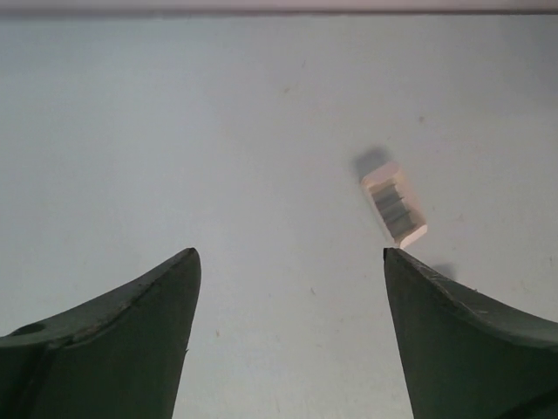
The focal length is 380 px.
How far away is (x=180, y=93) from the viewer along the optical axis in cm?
25.9

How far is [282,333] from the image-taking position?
28.0 centimetres

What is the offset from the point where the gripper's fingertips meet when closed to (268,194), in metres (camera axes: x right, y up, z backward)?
(-0.012, 0.029, -0.126)

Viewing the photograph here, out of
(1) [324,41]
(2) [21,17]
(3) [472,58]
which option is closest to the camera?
(2) [21,17]

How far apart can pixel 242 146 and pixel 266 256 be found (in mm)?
81

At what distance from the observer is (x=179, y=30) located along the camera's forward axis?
25.8cm

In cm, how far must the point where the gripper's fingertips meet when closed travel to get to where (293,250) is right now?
13.2

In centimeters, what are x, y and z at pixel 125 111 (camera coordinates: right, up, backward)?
(-10.0, 6.5, -25.0)

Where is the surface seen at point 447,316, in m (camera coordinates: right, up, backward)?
(0.040, -0.025, -0.086)

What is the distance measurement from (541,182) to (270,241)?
0.884 ft

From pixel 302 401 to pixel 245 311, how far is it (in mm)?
85

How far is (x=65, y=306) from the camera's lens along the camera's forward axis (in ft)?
0.797

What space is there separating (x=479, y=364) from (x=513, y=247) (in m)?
0.319

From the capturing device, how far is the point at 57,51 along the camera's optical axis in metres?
0.240

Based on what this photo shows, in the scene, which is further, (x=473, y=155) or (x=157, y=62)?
(x=473, y=155)

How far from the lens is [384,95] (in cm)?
29.9

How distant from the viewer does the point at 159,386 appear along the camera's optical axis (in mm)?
105

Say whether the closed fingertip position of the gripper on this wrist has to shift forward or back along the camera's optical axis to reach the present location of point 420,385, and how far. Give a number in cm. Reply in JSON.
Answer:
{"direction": "back", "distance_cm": 4.4}

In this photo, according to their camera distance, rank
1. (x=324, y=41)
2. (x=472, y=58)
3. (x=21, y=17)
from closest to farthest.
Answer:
(x=21, y=17)
(x=324, y=41)
(x=472, y=58)

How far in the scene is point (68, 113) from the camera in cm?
24.2

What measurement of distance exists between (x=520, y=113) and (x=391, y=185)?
15.7 centimetres

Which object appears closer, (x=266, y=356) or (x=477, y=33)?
(x=266, y=356)

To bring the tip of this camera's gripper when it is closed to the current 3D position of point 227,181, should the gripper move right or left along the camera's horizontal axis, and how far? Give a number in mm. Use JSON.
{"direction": "left", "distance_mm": 41}

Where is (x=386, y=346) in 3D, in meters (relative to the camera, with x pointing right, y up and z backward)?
(0.088, -0.112, -0.302)

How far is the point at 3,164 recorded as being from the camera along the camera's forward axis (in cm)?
23.3

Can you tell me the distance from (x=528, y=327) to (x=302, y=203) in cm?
21.8

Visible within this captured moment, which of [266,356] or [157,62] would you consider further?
[266,356]
